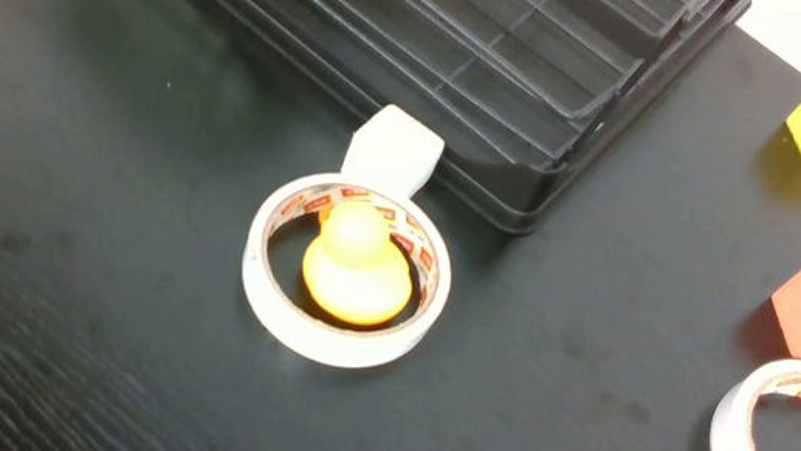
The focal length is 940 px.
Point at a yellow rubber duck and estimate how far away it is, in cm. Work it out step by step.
Position in the image: (357, 276)
Edge pixels: (326, 216), (382, 322)
Size in pixels = √((382 − 326)² + (322 − 216)²) = 120 px
Actual size ≈ 5.3 cm
Distance from the camera = focal length × actual size ÷ size in pixels = 940 × 5.3 ÷ 120 = 41.5 cm
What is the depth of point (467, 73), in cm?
51.5
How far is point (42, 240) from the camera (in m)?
0.409
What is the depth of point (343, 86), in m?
0.492
